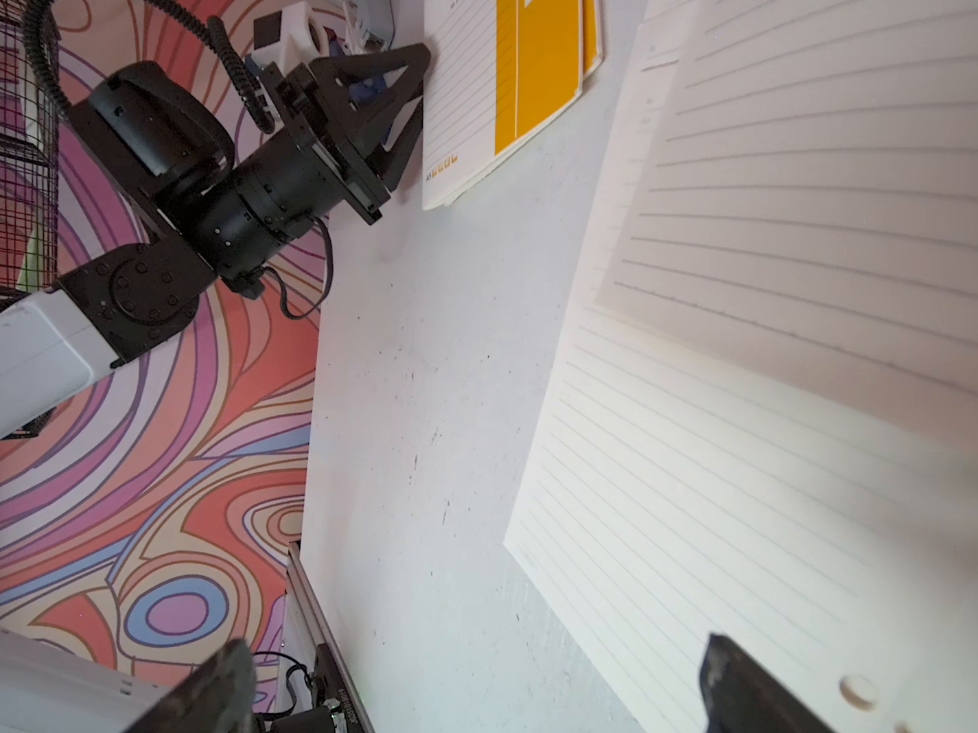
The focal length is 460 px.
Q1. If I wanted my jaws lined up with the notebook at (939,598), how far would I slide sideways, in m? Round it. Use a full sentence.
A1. For the fingers to line up with the notebook at (939,598), the hand should shift 0.11 m right.

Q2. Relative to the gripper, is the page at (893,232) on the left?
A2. No

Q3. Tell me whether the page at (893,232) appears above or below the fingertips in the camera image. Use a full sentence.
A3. In the camera image, the page at (893,232) is above the fingertips.

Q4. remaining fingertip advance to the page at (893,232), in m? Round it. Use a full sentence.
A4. To be level with the page at (893,232), the gripper must still advance 0.06 m.

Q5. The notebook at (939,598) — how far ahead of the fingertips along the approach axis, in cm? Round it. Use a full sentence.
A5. Projected onto the approach axis, the distance from the fingertips to the notebook at (939,598) comes to 2 cm.

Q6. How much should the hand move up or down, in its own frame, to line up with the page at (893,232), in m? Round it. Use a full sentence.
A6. For the arm to point straight at the page at (893,232), its up/down shift in the gripper's own frame is 0.07 m up.

